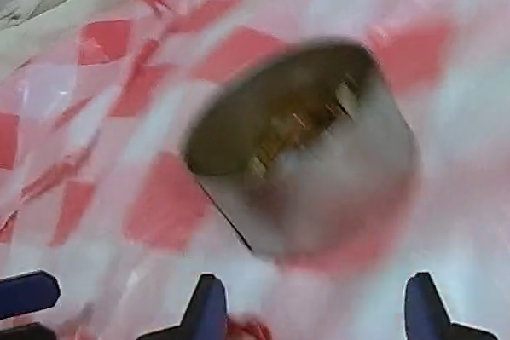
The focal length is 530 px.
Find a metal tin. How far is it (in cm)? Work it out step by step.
Pixel: (296, 199)
Edge pixels: (215, 203), (393, 99)
Span in pixels = √((393 − 215)² + (203 − 99)²) = 206 px
True span ≈ 8.5 cm
Distance from the camera = focal length × true span / span in pixels = 530 × 8.5 / 206 = 21.9 cm
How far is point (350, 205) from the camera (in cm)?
21.1
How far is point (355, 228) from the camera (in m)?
0.217
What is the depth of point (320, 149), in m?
0.193
